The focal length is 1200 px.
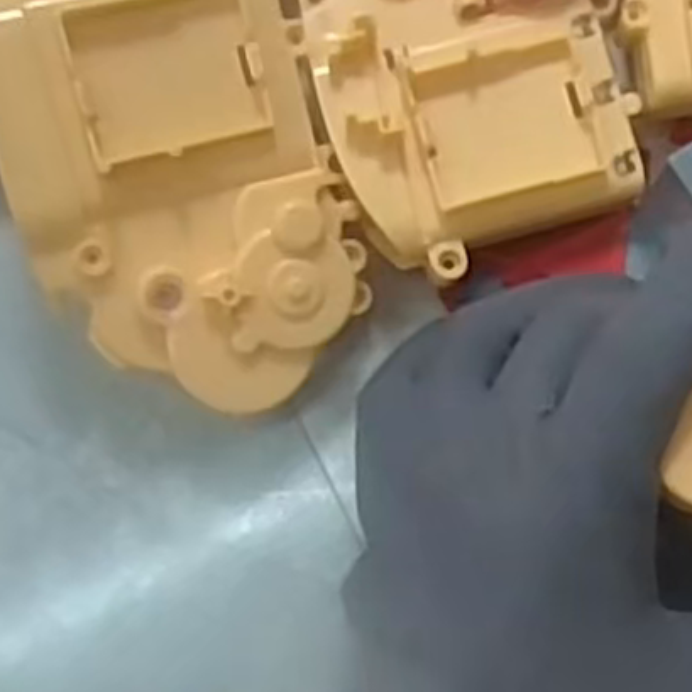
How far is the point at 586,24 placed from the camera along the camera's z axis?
27.8 cm

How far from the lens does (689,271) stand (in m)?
0.226

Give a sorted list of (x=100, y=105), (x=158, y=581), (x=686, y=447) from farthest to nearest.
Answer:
(x=158, y=581) → (x=100, y=105) → (x=686, y=447)

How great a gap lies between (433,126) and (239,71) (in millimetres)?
45

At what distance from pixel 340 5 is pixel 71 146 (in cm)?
7.2

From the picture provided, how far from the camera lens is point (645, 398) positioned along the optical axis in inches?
8.63

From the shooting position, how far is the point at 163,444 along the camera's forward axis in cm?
29.6

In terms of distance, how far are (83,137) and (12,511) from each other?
0.318 ft

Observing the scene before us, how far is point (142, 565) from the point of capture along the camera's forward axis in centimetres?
29.3

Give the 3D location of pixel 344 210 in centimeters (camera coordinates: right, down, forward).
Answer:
(0.0, -3.1, 27.7)

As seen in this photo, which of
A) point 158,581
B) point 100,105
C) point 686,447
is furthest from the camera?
point 158,581

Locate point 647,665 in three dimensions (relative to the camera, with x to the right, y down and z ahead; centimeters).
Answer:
(5.9, 6.2, 22.9)

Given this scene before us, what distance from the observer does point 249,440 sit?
29.6cm

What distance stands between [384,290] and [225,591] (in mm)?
84

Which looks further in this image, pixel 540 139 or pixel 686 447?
pixel 540 139

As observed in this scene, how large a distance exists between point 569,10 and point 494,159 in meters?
0.040

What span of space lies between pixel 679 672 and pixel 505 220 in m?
0.106

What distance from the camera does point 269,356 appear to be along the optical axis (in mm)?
269

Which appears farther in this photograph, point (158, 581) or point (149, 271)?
point (158, 581)

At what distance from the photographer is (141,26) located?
260 mm

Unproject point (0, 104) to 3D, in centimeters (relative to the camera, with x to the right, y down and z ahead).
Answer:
(-7.2, -5.0, 25.3)

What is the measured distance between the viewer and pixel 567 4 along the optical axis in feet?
0.914
